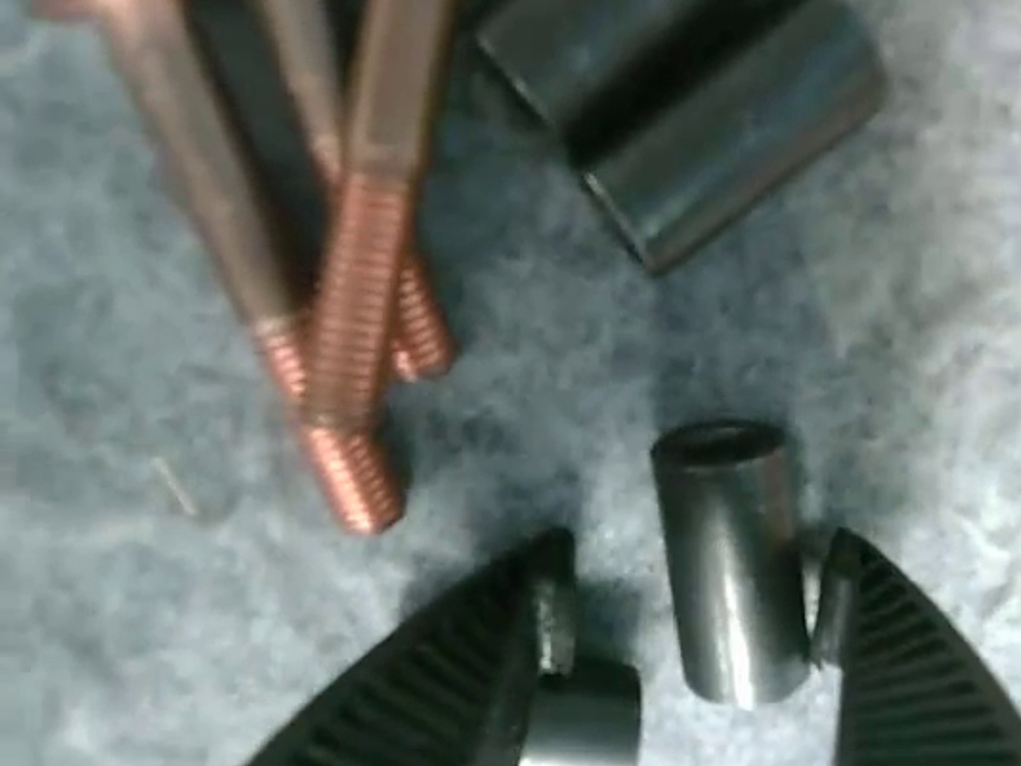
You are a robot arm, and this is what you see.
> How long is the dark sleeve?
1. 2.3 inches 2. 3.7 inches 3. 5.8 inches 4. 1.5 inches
4. 1.5 inches
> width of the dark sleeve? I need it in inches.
0.7 inches
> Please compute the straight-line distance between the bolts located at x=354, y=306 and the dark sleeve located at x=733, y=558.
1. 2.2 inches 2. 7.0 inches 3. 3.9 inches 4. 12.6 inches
1. 2.2 inches
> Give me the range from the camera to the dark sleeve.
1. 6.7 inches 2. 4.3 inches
2. 4.3 inches
